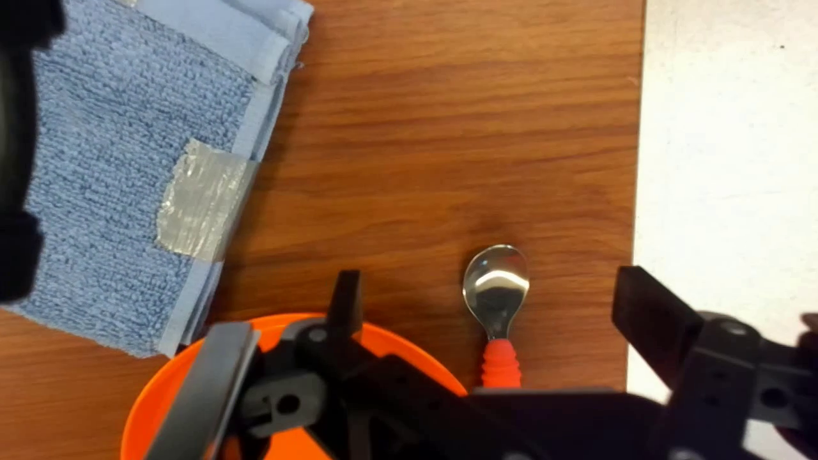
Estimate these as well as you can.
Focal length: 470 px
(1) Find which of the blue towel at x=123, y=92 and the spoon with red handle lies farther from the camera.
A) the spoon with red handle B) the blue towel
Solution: A
